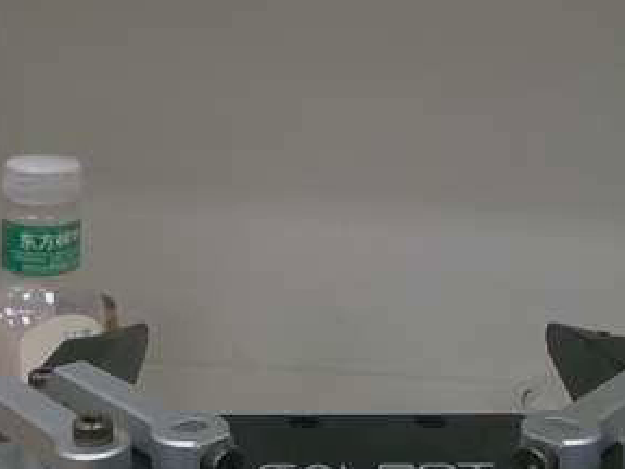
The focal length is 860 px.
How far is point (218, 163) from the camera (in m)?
0.660
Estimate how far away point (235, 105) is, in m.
0.652
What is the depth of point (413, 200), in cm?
67.2
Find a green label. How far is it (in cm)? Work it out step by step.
Pixel: (33, 250)
Endpoints: (3, 248), (81, 248)
Apparent size = 81 - 3 = 78 px
Real size ~ 3.9 cm
Distance = focal length * real size / apparent size = 860 * 3.9 / 78 = 43.0 cm
